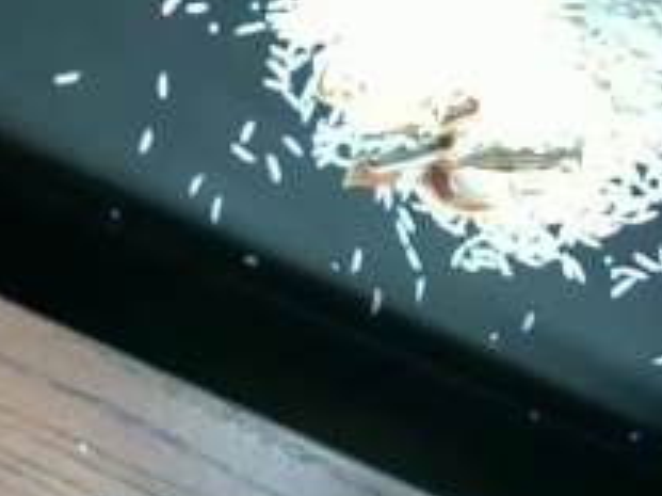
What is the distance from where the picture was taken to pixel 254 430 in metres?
0.268

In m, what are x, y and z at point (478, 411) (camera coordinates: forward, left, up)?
(0.246, -0.035, -0.038)

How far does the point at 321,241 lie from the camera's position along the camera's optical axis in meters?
0.250

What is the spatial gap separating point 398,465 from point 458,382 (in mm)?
36

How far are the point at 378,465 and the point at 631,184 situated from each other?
0.083m

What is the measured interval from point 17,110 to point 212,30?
55mm

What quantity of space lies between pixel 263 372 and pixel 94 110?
0.251 ft

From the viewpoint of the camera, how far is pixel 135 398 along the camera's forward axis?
0.274 m

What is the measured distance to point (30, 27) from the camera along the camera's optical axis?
10.07 inches

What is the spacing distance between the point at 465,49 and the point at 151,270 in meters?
0.093

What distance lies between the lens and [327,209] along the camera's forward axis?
0.247 m

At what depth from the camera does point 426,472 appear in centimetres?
22.1

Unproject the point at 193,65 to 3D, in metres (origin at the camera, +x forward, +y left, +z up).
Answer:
(0.247, 0.032, 0.043)

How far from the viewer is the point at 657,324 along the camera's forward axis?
23.5 centimetres

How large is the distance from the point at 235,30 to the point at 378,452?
0.101 metres

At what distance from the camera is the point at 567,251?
0.772 feet

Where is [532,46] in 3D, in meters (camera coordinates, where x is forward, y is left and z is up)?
(0.225, -0.045, 0.045)

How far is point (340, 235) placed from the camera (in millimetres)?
248
